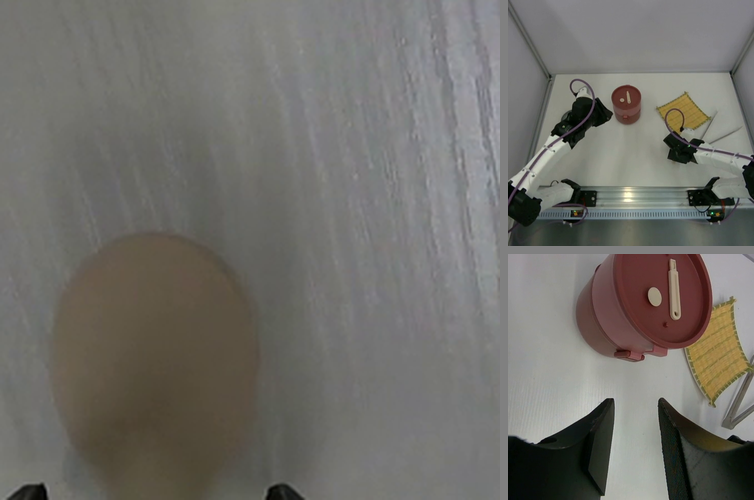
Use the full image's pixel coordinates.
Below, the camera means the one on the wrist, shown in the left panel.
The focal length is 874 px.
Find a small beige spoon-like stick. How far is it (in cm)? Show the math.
Pixel: (156, 376)
Edges: (69, 437), (245, 437)
Apparent span = 245 - 69 = 176 px
Actual span ≈ 3.1 cm
Distance from the camera = focal length · actual span / apparent span = 874 · 3.1 / 176 = 15.4 cm
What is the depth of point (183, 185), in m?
0.14
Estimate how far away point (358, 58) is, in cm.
12.7
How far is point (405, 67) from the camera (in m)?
0.13
